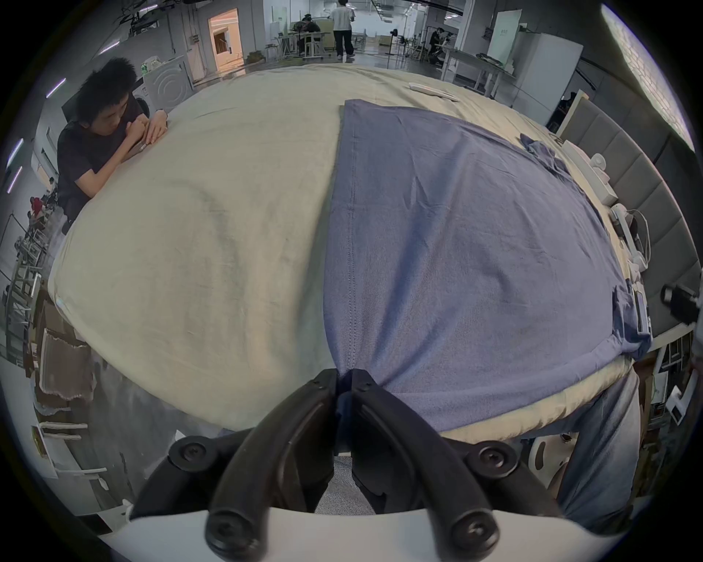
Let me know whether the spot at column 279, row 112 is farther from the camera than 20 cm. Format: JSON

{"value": true}

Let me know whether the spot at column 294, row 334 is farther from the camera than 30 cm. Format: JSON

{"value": false}

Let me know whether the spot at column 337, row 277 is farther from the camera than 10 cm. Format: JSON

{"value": true}

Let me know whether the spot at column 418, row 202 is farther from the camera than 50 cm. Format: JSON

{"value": false}

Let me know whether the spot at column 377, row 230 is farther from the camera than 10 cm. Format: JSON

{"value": true}

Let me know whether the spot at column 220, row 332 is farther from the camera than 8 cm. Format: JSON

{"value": true}

